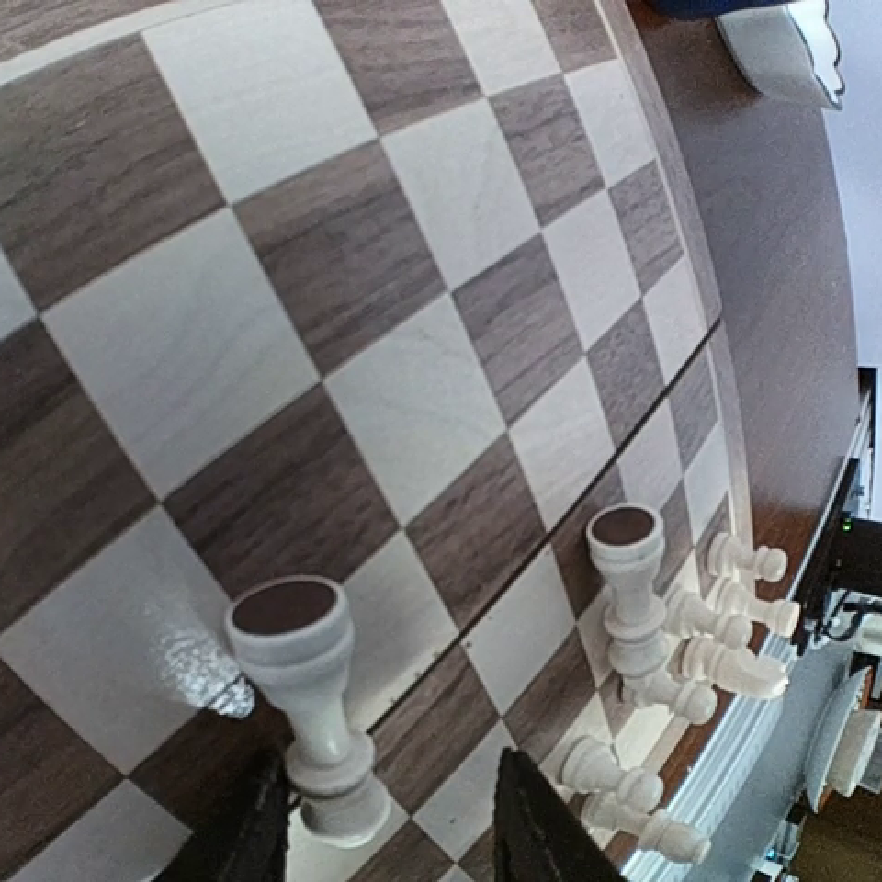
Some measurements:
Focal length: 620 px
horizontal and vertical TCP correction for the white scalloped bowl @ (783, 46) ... right by 0.186m, up by 0.180m
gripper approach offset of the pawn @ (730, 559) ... 0.097m
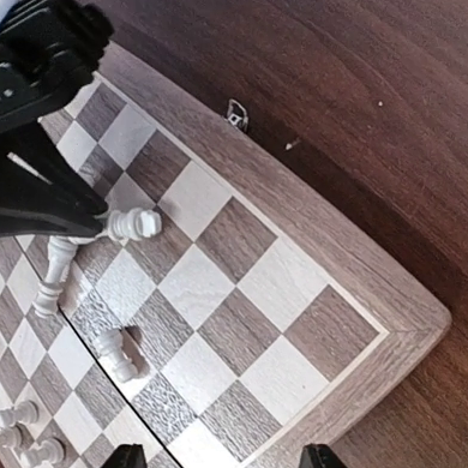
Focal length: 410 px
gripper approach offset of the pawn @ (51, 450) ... 0.085m
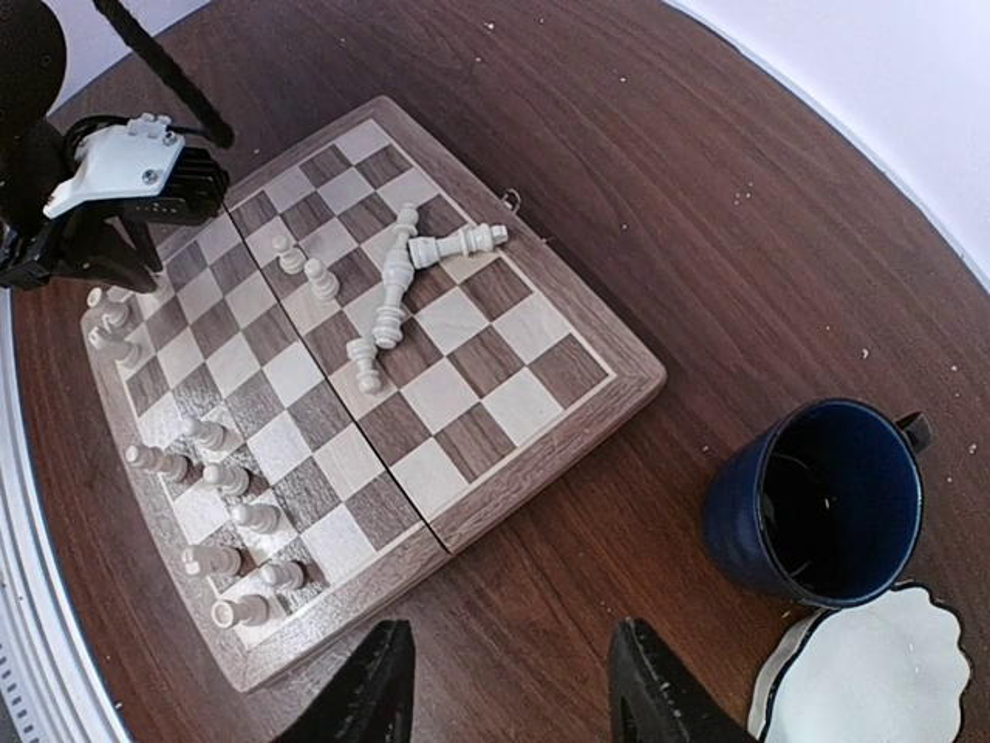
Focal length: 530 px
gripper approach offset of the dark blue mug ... 0.132m
